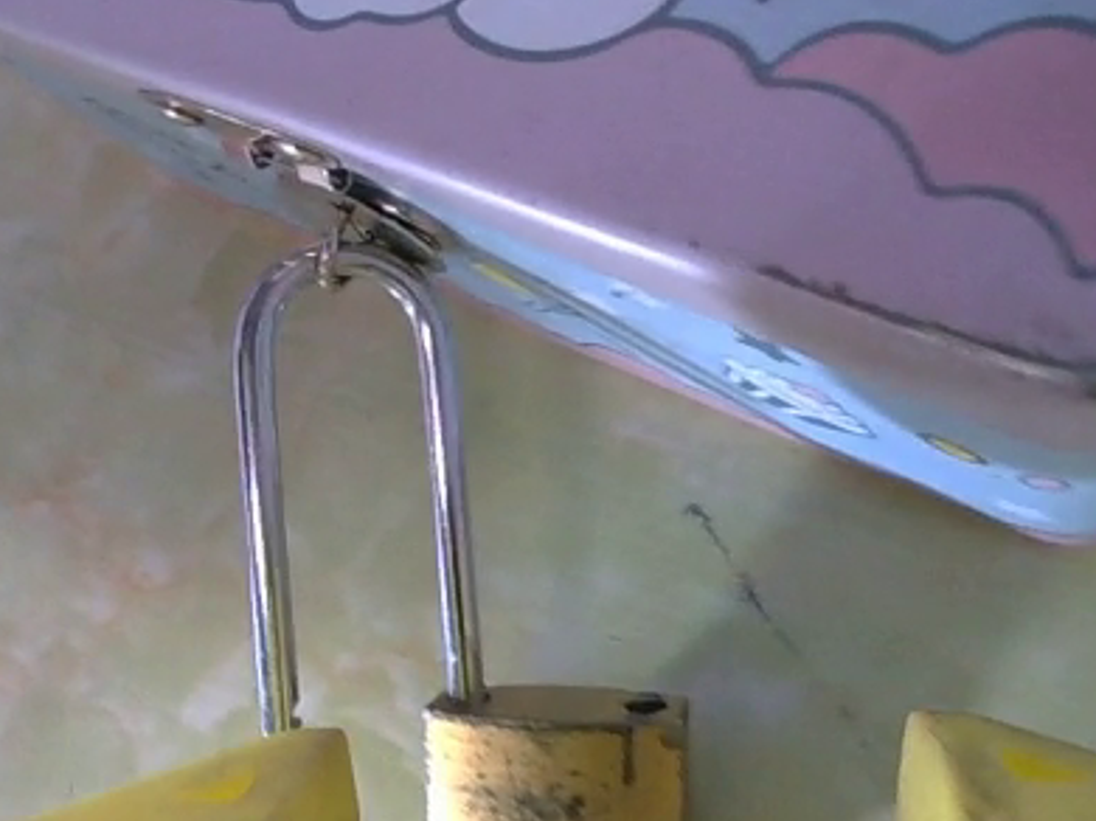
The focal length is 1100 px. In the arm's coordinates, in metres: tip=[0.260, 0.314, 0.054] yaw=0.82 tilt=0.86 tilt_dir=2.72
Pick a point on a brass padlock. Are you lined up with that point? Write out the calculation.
Brass padlock: pixel (557, 780)
Where the gripper would land if lowered straight down: (753, 770)
Offset right in the image ~ -0.018 m
Offset up in the image ~ 0.000 m
Image right, in the arm's axes = (cos(yaw), sin(yaw)) = (cos(0.82), sin(0.82)) = (0.682, 0.731)
Image up, in the arm's axes = (-sin(yaw), cos(yaw)) = (-0.731, 0.682)
Move = offset right * image right + offset up * image up = -0.018 * (0.682, 0.731) + 0.000 * (-0.731, 0.682) = (-0.012, -0.013) m
Target = tip + move = (0.260, 0.314) + (-0.012, -0.013) = (0.248, 0.301) m
Length of the move = sqrt((-0.012)**2 + (-0.013)**2) = 0.018 m
Lined up (within 0.02 m)? 0.018 < 0.02, so yes
